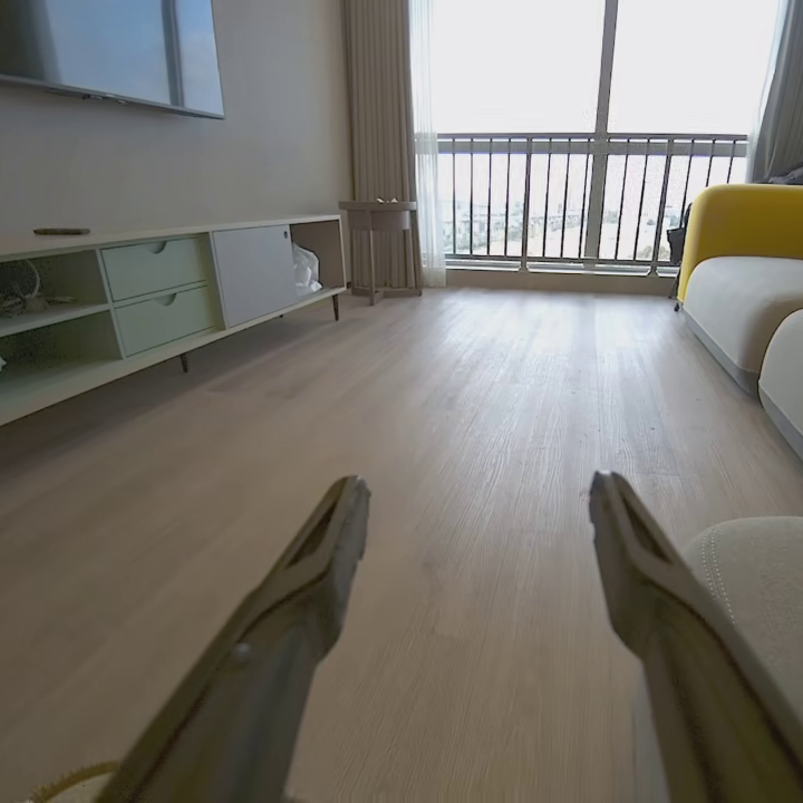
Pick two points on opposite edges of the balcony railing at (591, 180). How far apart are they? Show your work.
Real span ~ 83.1 cm
Endpoints: (591, 268), (592, 133)
Span in pixels = sqrt((592 - 591)**2 + (268 - 133)**2) = 135 px
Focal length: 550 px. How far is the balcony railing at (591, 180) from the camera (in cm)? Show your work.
Depth = focal length * real span / span in pixels = 550 * 83.1 / 135 = 338.6 cm
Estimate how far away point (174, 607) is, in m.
0.877
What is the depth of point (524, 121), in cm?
348.4
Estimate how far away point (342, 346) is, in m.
2.347
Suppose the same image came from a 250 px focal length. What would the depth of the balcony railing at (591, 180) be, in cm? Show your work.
Depth = focal length * real span / span in pixels = 250 * 83.1 / 135 = 153.9 cm
